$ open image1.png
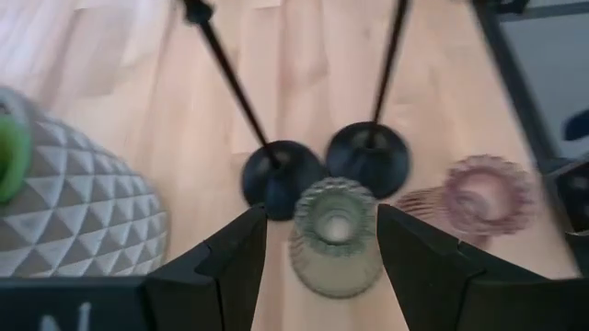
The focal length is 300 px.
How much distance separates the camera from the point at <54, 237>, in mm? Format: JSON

{"result_mm": 142}

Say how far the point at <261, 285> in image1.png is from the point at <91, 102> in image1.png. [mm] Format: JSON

{"result_mm": 269}

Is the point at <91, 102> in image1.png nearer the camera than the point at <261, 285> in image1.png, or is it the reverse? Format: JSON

{"result": "point at <261, 285> in image1.png"}

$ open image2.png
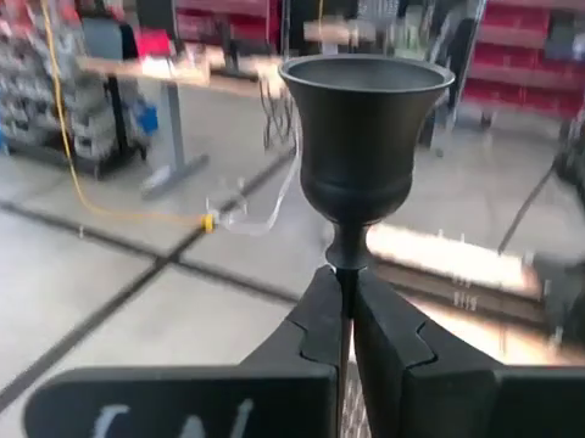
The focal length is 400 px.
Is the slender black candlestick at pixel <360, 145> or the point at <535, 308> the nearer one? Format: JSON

{"result": "slender black candlestick at pixel <360, 145>"}

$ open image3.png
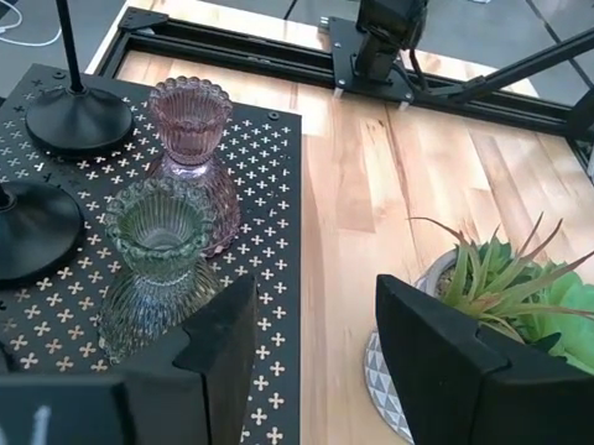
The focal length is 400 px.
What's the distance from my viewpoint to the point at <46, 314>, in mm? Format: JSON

{"result_mm": 198}

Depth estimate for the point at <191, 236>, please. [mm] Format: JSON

{"result_mm": 146}

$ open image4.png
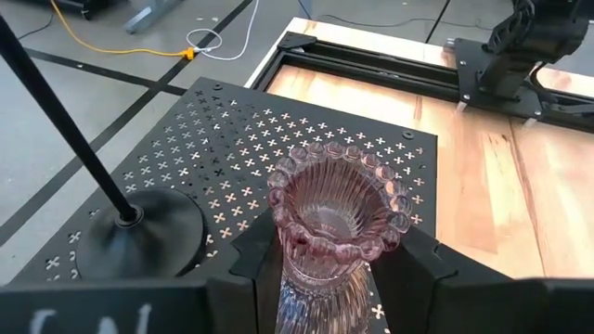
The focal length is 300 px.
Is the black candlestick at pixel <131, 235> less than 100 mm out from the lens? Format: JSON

{"result": false}

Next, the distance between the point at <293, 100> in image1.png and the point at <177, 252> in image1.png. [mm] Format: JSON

{"result_mm": 166}

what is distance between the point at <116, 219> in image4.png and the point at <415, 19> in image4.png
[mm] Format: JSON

{"result_mm": 3091}

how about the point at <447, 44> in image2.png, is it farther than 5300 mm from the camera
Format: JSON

{"result": false}

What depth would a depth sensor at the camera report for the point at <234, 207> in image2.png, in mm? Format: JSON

{"result_mm": 2484}

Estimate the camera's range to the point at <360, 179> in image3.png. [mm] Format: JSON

{"result_mm": 518}

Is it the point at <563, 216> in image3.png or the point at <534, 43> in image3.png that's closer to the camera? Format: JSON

{"result": "point at <563, 216> in image3.png"}

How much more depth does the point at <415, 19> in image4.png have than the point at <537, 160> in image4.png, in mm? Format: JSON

{"result_mm": 2245}

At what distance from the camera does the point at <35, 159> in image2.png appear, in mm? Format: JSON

{"result_mm": 2878}

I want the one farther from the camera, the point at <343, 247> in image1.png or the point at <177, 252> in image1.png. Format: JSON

{"result": "point at <177, 252> in image1.png"}

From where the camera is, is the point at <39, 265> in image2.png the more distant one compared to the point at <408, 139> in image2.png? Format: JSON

{"result": true}

